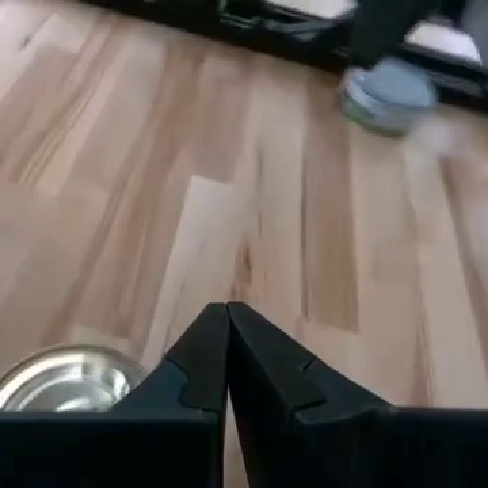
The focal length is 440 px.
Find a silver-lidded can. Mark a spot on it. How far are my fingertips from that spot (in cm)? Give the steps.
Where the fingertips would meet: pixel (230, 324), depth ≈ 11.0 cm
Silver-lidded can: pixel (387, 92), depth ≈ 40.4 cm
Ahead = object depth − fingertip depth = 40.4 − 11.0 = 29.4 cm
Right of the fingertips ≈ 17.3 cm
Down from the fingertips ≈ -16.3 cm
Straight-line distance = √(ahead² + right² + down²) = √(29.4² + 17.3² + (-16.3)²) = 37.8 cm
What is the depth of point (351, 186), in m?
0.365
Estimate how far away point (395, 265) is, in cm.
32.4
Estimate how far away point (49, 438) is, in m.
0.035
